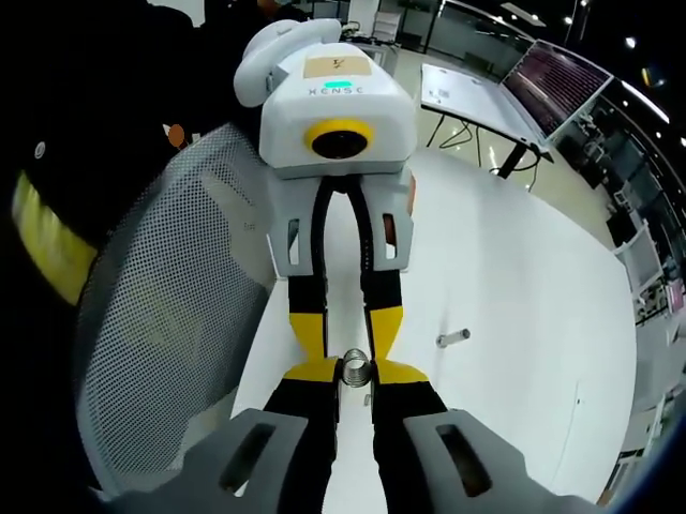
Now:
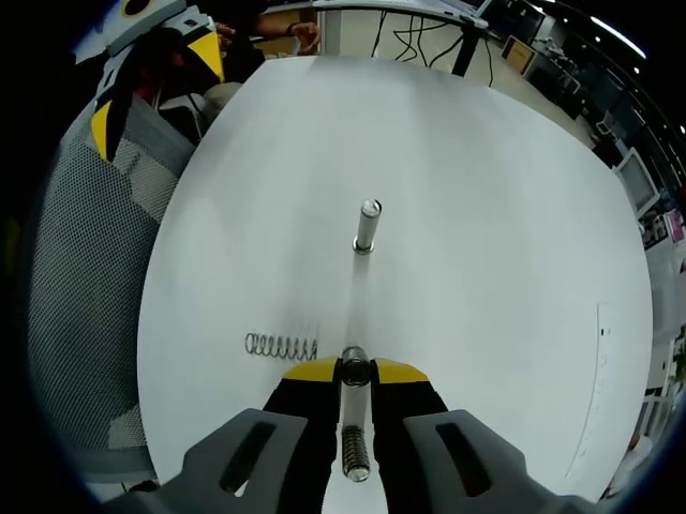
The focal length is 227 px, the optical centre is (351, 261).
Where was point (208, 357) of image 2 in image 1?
hidden
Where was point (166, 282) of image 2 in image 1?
[285, 345]
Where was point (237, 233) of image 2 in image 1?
[357, 321]
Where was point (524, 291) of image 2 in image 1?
[525, 374]
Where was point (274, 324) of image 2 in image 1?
hidden
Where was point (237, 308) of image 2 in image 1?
hidden
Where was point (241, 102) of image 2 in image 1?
hidden
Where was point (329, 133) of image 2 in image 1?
[423, 246]
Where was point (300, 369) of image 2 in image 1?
on the gripper
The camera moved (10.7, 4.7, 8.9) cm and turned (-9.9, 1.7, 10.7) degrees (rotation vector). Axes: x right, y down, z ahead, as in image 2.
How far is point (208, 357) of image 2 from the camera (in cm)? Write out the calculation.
In image 1: hidden, so can't triangulate
Depth ~ 14.5 cm
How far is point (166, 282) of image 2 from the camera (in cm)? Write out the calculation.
In image 1: (285, 345)
Lens distortion: too large to triangulate
Depth ~ 16.1 cm
